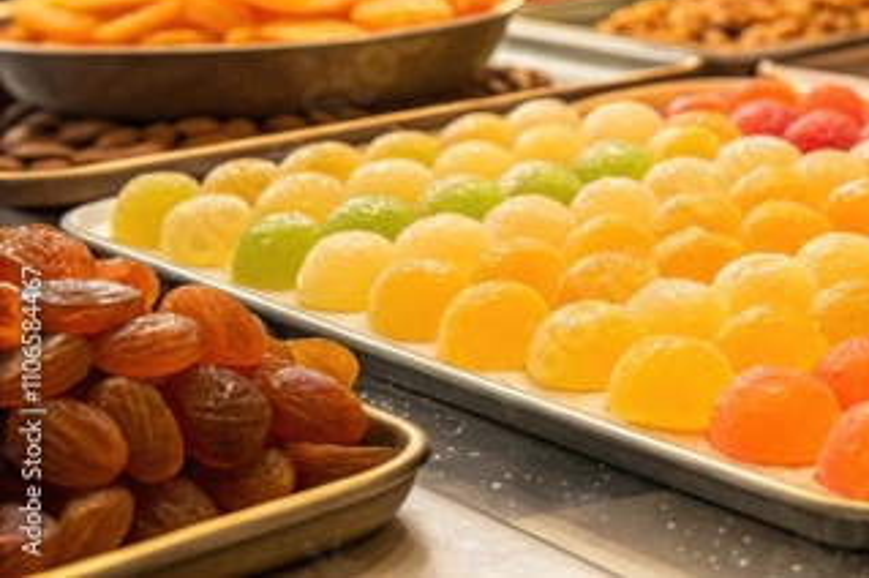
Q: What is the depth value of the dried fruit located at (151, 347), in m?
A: The camera is 0.723 m from the dried fruit located at (151, 347).
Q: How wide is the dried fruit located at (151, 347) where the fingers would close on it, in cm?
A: Roughly 1.6 cm.
